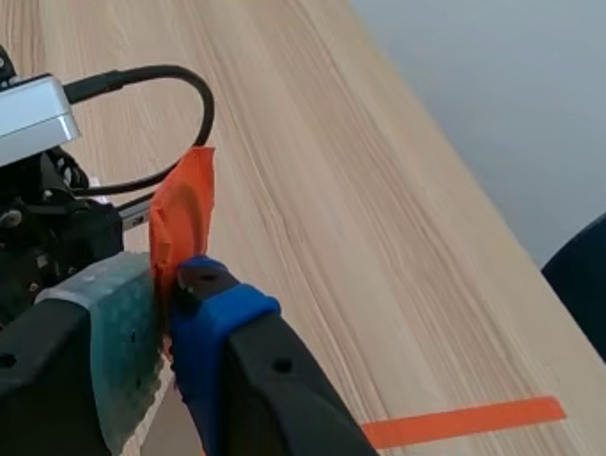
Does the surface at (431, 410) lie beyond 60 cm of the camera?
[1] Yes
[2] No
[2]
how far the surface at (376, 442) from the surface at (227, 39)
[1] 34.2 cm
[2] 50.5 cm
[2]
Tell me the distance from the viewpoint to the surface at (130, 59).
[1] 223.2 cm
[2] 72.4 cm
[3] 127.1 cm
[2]
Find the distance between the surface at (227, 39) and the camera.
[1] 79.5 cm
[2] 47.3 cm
[1]
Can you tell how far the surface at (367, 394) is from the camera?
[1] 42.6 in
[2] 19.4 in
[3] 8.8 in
[2]
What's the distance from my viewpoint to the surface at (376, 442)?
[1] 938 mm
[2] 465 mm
[2]
